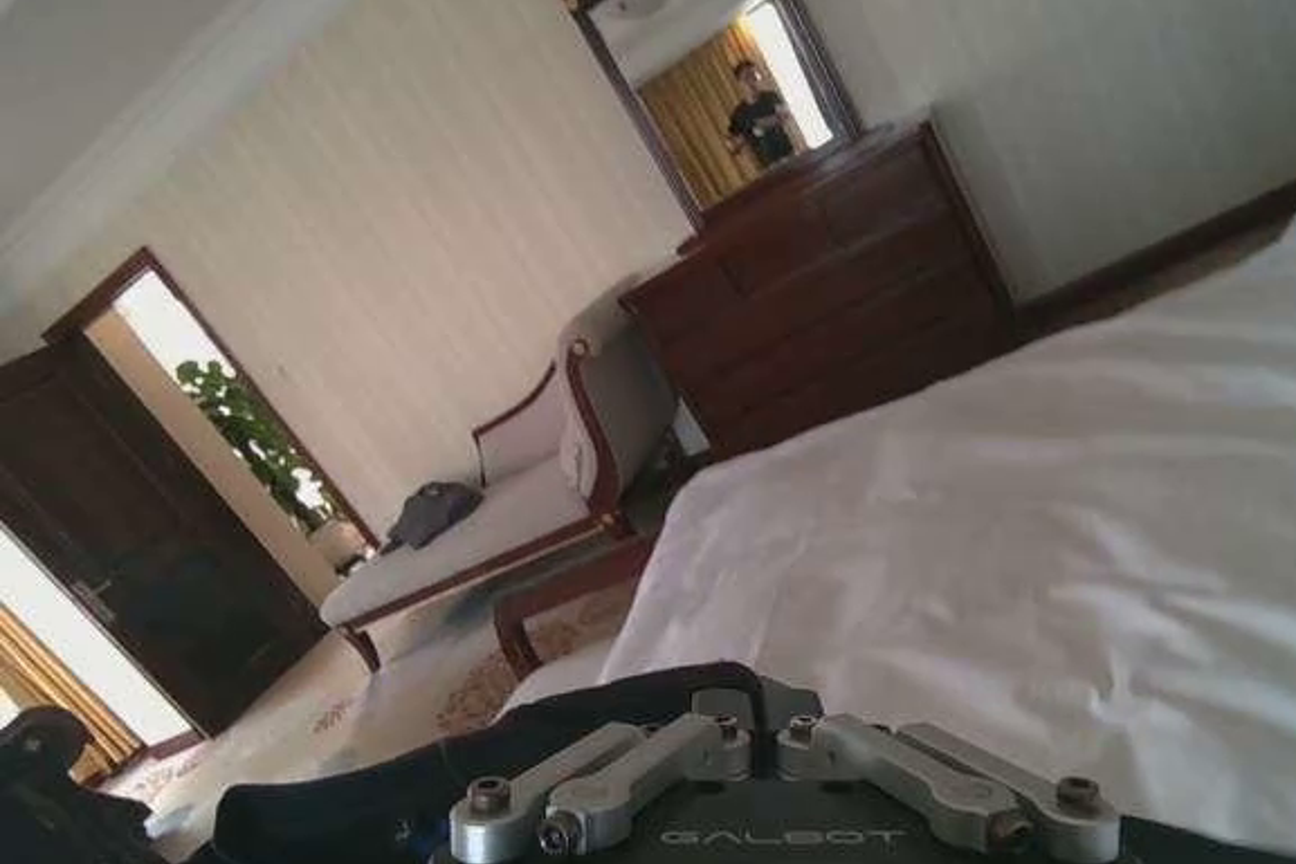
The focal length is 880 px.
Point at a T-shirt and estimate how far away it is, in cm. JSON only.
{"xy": [771, 146], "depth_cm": 307.8}
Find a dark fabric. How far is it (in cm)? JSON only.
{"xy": [436, 506], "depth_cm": 368.1}
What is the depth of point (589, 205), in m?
3.351
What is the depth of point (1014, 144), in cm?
291.7
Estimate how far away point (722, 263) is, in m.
2.864
